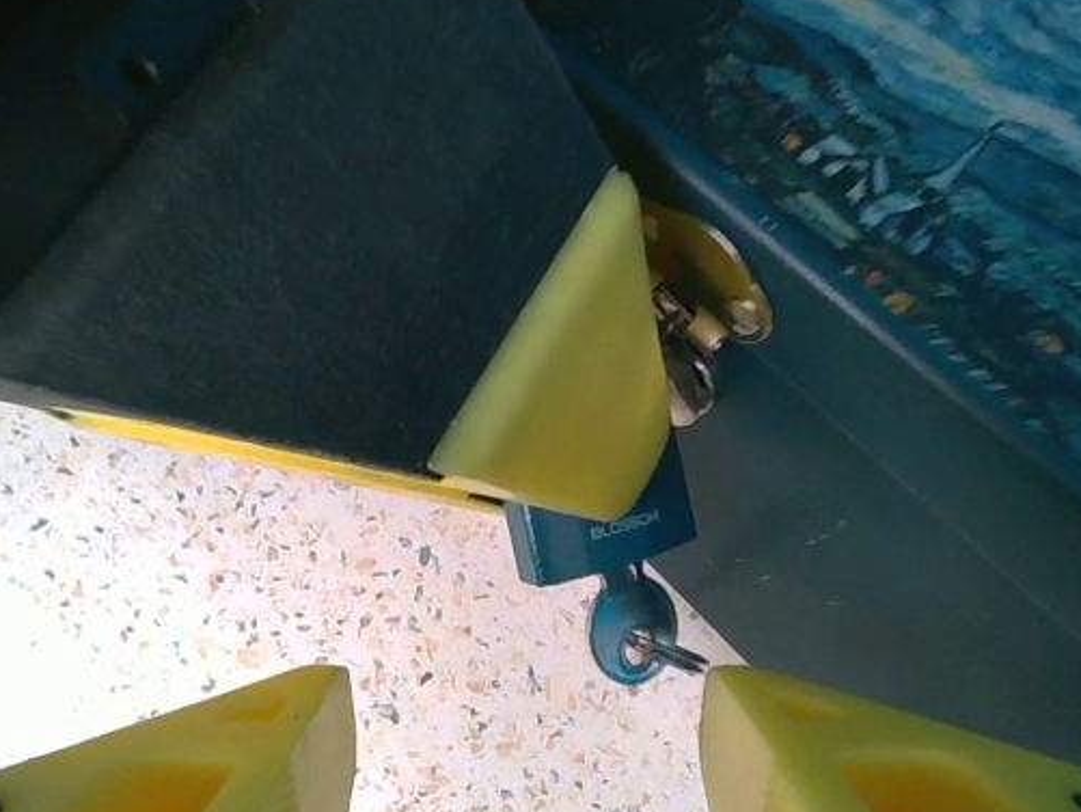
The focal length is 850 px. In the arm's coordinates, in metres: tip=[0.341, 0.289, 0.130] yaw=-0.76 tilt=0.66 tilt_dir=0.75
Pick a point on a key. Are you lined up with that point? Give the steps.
Key: pixel (635, 635)
Spot straight below the gripper: (504, 629)
Error right in the image ≈ 0.015 m
Error up in the image ≈ 0.006 m
Image right, in the arm's axes = (cos(yaw), sin(yaw)) = (cos(-0.76), sin(-0.76)) = (0.725, -0.689)
Image up, in the arm's axes = (-sin(yaw), cos(yaw)) = (0.689, 0.725)
Move = error right * image right + error up * image up = 0.015 * (0.725, -0.689) + 0.006 * (0.689, 0.725) = (0.015, -0.006) m
Goal = tip + move = (0.341, 0.289) + (0.015, -0.006) = (0.356, 0.283) m
Length of the move = sqrt(0.015^2 + (-0.006)^2) = 0.016 m
Lined up (within 0.02 m)? 0.016 < 0.02, so yes
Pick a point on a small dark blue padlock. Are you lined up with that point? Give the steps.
Small dark blue padlock: pixel (603, 534)
Spot straight below the gripper: (504, 629)
Error right in the image ≈ 0.011 m
Error up in the image ≈ 0.019 m
Image right, in the arm's axes = (cos(yaw), sin(yaw)) = (cos(-0.76), sin(-0.76)) = (0.725, -0.689)
Image up, in the arm's axes = (-sin(yaw), cos(yaw)) = (0.689, 0.725)
Move = error right * image right + error up * image up = 0.011 * (0.725, -0.689) + 0.019 * (0.689, 0.725) = (0.021, 0.006) m
Goal = tip + move = (0.341, 0.289) + (0.021, 0.006) = (0.362, 0.295) m
Length of the move = sqrt(0.021^2 + 0.006^2) = 0.022 m
Lined up (within 0.02 m)? 0.022 >= 0.02, so no
